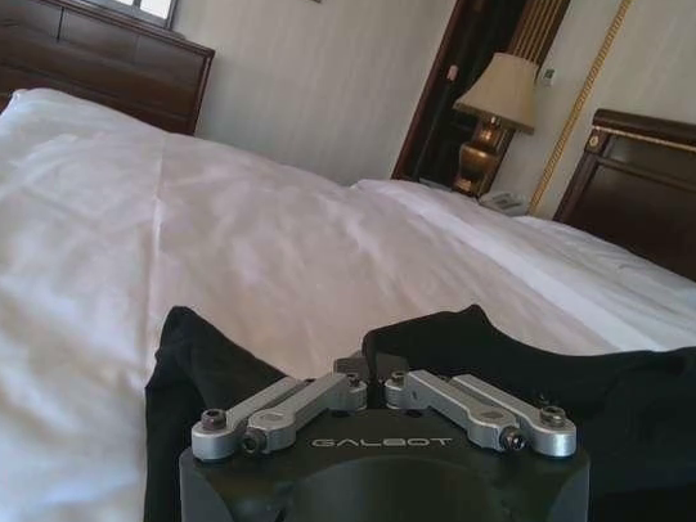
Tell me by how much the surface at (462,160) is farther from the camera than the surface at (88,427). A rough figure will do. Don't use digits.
eight feet

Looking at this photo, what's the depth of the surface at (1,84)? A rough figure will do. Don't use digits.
eight feet

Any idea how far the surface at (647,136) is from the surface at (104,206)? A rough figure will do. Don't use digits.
seven feet

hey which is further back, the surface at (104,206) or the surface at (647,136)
the surface at (647,136)

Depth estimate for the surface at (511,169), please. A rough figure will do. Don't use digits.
nine feet

